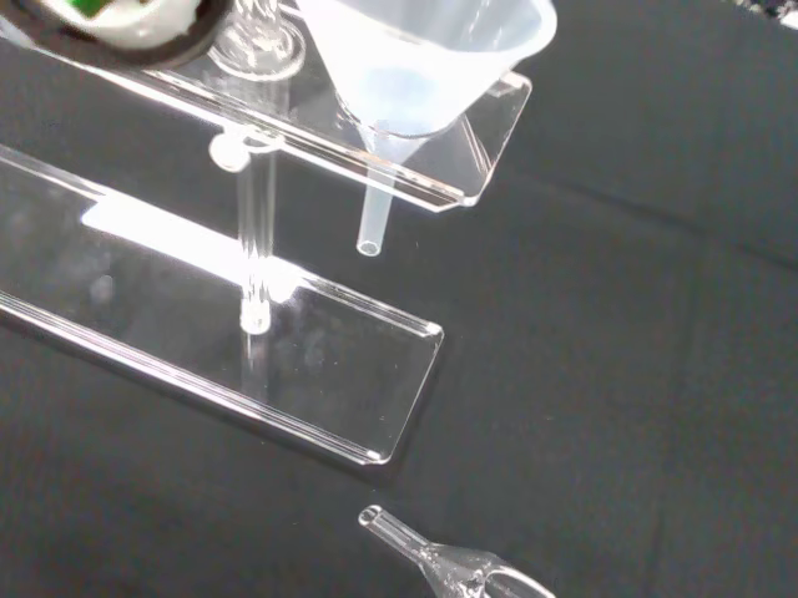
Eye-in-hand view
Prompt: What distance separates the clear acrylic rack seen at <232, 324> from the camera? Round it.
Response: approximately 17 inches

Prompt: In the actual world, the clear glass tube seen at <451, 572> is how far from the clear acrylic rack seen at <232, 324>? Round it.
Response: approximately 7 inches

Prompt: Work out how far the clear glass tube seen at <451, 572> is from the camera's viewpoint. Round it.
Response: approximately 14 inches

